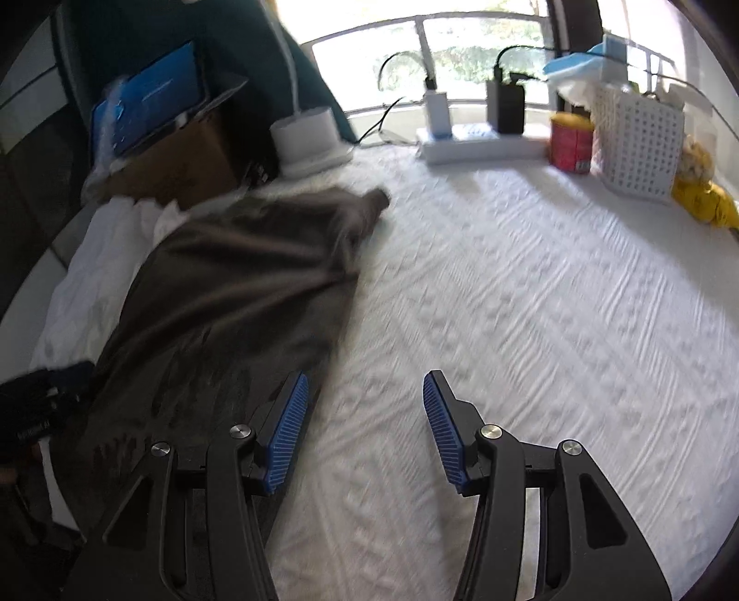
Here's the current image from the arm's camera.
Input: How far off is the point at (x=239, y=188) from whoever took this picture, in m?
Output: 0.372 meters
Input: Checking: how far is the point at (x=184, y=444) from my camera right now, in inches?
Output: 4.6 inches
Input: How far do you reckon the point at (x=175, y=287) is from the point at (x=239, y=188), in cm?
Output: 24.0 centimeters
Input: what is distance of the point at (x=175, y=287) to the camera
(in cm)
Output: 19.3 centimeters
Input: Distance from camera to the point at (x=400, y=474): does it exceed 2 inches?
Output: yes
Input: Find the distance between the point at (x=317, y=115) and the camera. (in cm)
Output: 32.4 centimeters
